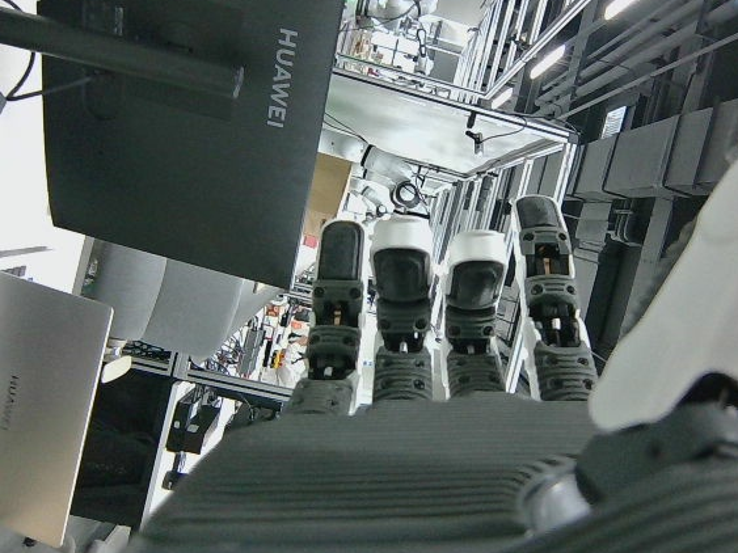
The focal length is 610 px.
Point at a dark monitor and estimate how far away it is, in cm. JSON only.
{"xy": [181, 173], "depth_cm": 71.8}
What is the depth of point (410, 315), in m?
0.21
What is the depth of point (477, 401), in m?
0.13
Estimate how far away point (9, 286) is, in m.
0.76
